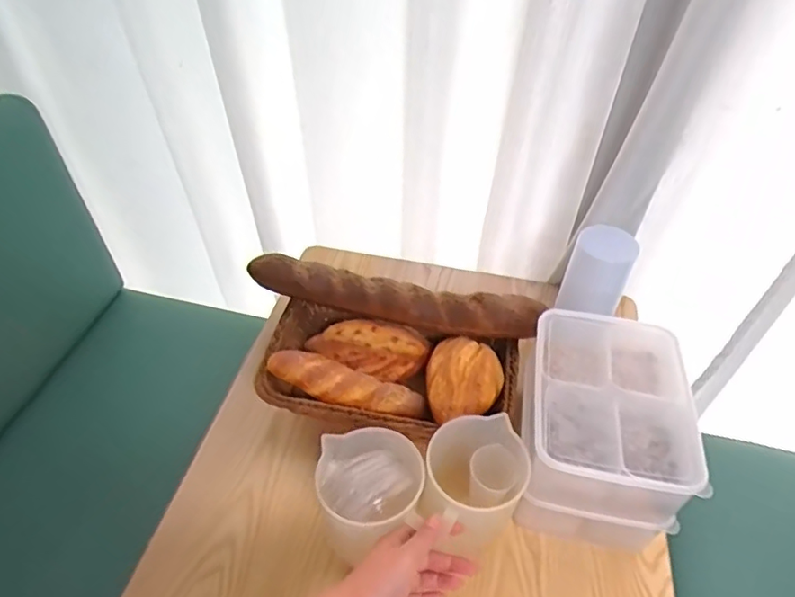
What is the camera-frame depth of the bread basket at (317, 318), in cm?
81.3
